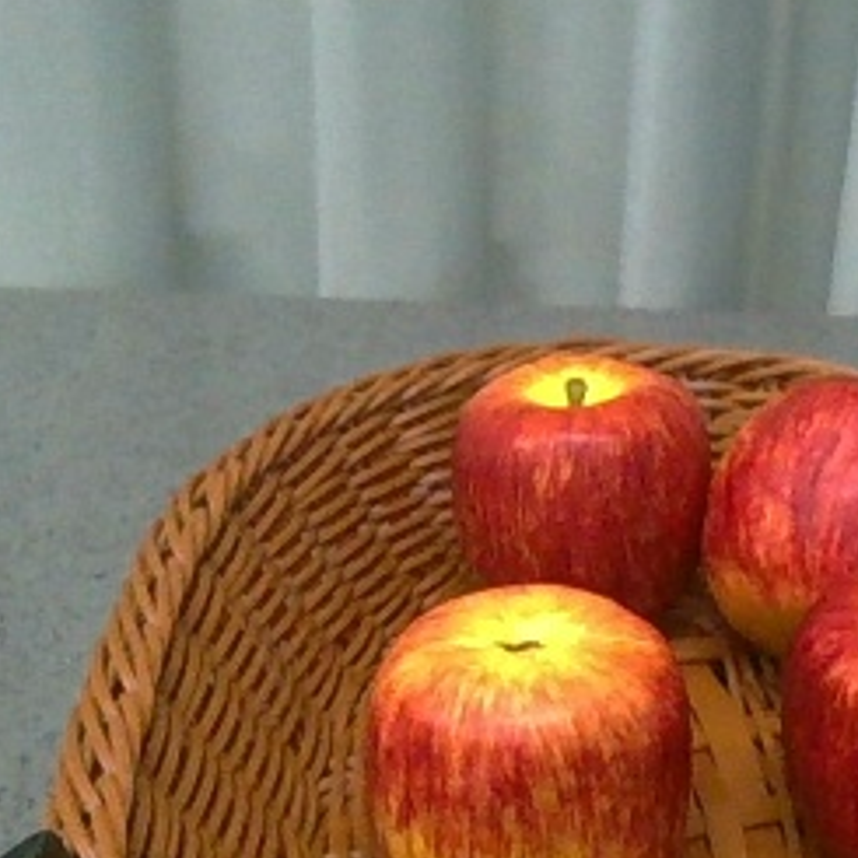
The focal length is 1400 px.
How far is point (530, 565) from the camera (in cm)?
34.7
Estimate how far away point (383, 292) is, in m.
0.658
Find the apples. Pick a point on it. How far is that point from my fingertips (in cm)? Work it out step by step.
Where the fingertips would meet: at (637, 856), depth ≈ 10.2 cm
Apples: at (527, 761), depth ≈ 25.0 cm
Forward = object depth − fingertip depth = 25.0 − 10.2 = 14.8 cm
Right of the fingertips ≈ -0.7 cm
Down from the fingertips ≈ 1.4 cm
Distance = √(forward² + right² + down²) = √(14.8² + (-0.7)² + 1.4²) = 14.9 cm
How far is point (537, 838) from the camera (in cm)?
25.3
